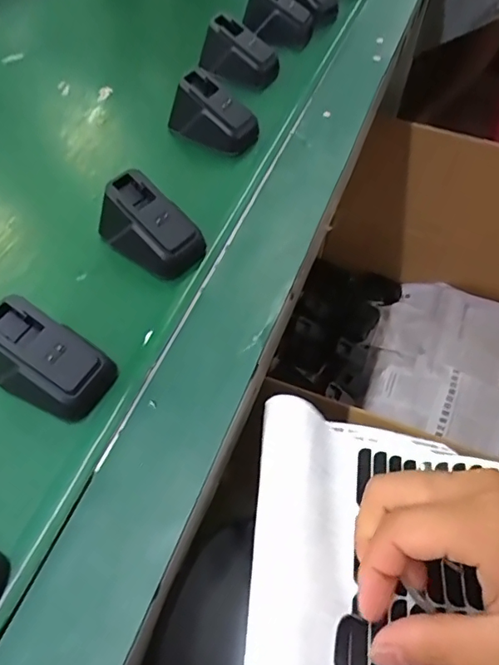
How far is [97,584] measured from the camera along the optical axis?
9.04 inches

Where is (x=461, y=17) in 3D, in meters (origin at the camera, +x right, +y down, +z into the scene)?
(0.353, -0.523, 0.849)

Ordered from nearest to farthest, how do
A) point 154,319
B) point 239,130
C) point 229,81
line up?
point 154,319
point 239,130
point 229,81

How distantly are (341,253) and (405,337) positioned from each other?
0.620 ft

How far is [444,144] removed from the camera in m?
0.705

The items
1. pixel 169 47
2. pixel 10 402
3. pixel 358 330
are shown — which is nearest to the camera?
pixel 10 402

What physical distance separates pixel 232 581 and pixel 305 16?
51.6 cm

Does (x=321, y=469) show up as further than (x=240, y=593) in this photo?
Yes

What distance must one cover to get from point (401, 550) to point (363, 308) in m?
0.693

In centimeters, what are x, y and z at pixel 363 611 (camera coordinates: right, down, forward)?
(5.0, 12.3, 22.4)

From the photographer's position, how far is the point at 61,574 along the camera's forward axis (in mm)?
232

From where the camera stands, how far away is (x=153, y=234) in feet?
1.060

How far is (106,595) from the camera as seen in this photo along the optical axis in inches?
8.95

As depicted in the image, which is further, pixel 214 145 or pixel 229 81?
pixel 229 81

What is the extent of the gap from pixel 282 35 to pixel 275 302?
33.4 cm

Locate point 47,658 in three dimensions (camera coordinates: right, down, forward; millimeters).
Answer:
(-85, 138, 216)

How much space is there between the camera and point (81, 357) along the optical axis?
27.1cm

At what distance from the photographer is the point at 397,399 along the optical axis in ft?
2.497

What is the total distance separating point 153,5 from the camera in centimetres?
107.1

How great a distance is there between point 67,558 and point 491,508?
18.5cm

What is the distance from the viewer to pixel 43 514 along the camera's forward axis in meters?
0.250

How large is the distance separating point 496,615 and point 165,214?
27.1cm

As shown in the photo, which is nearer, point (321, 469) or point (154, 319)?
point (321, 469)
